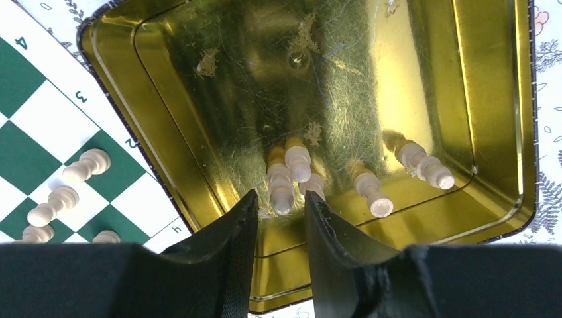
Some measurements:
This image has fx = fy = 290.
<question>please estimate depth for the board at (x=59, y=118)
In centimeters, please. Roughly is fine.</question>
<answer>roughly 17 cm</answer>
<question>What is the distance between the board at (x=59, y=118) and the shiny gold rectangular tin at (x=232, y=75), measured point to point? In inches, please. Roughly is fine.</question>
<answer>roughly 4 in</answer>
